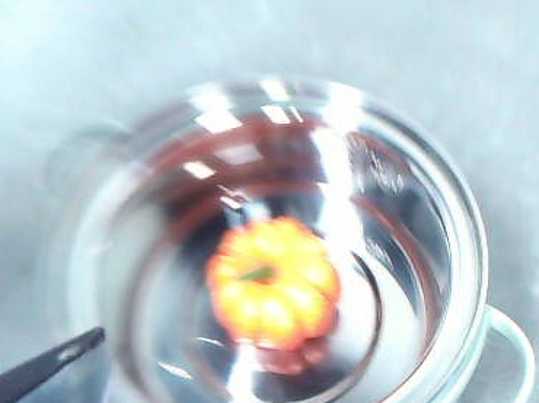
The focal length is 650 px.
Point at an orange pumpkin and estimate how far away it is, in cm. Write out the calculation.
Location: (274, 282)
Opposite edges: (257, 220), (290, 348)
Span in pixels = sqrt((290 - 257)**2 + (348 - 220)**2) = 132 px
Real span ~ 7.8 cm
Distance from the camera = focal length * real span / span in pixels = 650 * 7.8 / 132 = 38.4 cm
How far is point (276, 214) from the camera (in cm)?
44.7
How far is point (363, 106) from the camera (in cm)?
39.1
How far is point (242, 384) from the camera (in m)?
0.426
